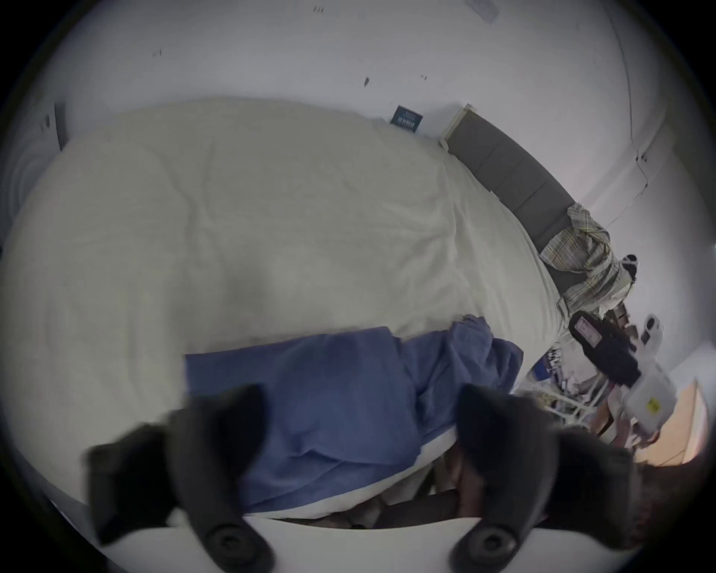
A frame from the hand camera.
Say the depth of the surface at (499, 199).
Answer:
80.3 centimetres
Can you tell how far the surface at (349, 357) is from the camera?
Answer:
20.4 centimetres
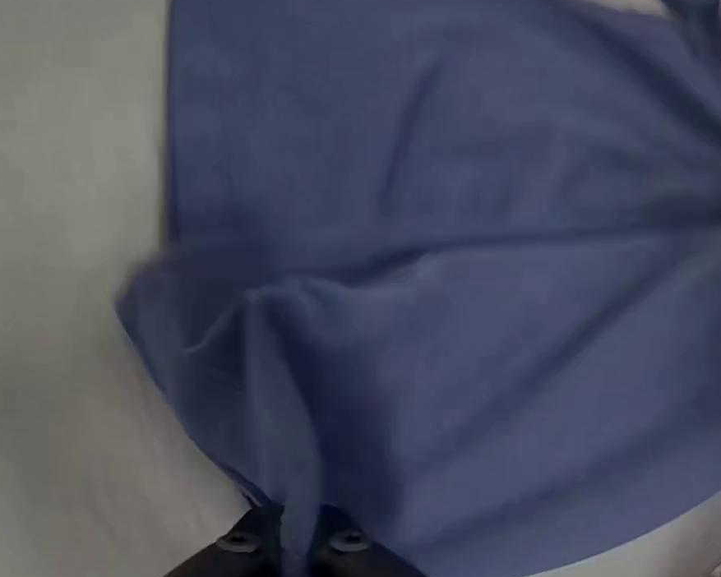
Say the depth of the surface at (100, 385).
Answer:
13.2 centimetres
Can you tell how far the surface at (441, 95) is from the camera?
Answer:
21.5 centimetres
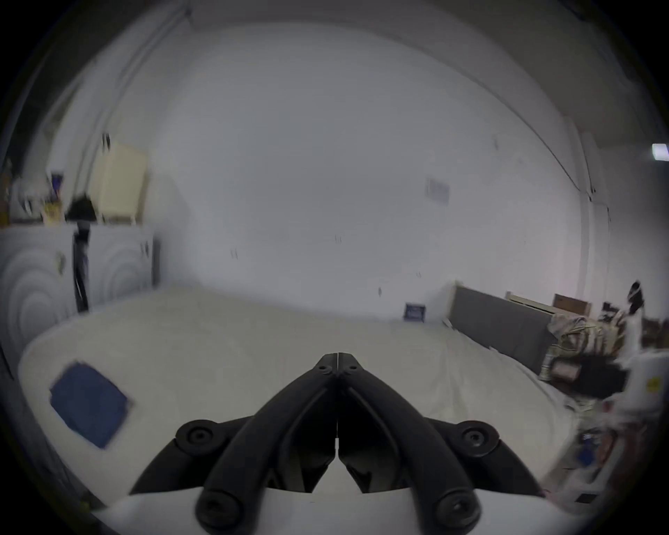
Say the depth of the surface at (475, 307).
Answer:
107.1 centimetres
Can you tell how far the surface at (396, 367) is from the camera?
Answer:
70.4 centimetres
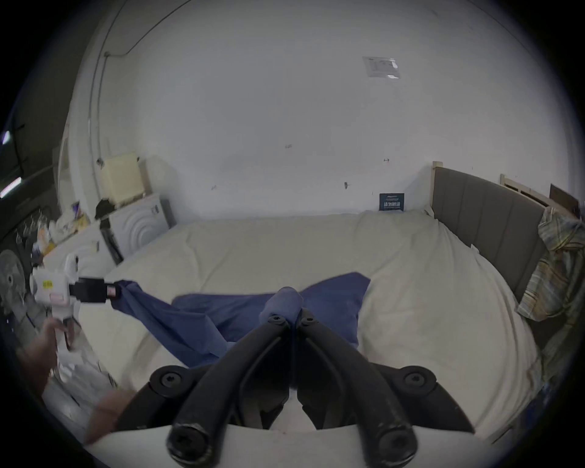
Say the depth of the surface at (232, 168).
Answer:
116.8 centimetres
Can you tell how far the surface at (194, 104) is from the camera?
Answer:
97.8 centimetres
